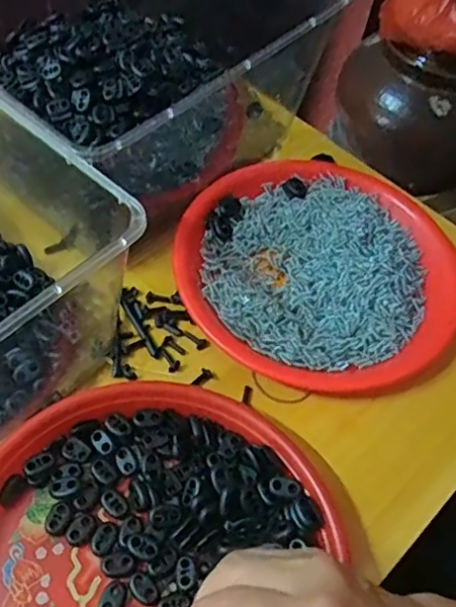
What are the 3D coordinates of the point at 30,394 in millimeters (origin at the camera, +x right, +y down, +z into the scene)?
(-137, 63, 393)

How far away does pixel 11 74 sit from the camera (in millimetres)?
547

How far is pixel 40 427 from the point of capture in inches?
14.84

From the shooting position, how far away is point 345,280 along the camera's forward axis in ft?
1.550

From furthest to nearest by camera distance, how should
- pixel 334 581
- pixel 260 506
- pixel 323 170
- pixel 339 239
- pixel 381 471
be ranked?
pixel 323 170, pixel 339 239, pixel 381 471, pixel 260 506, pixel 334 581

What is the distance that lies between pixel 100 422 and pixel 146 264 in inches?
6.13

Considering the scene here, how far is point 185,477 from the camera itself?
376mm

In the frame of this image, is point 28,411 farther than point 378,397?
No

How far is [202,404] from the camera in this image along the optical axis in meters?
0.396

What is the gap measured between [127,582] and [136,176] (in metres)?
0.316

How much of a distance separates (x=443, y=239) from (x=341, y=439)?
0.213m

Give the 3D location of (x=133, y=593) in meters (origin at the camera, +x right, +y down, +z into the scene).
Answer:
(-0.057, 0.175, 0.336)

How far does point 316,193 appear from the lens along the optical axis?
0.530m

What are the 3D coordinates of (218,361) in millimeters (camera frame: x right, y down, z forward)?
(-8, 44, 441)

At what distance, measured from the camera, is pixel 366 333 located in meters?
0.452

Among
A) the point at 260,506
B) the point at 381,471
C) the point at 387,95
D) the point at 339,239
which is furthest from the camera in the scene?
the point at 387,95

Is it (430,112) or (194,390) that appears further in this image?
(430,112)

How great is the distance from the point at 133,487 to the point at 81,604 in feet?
0.244

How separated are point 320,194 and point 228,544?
0.313m

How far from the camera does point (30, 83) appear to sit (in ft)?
1.693

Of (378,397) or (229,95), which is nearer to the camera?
(378,397)

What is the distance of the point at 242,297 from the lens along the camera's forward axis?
470 millimetres

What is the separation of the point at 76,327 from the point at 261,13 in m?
0.393
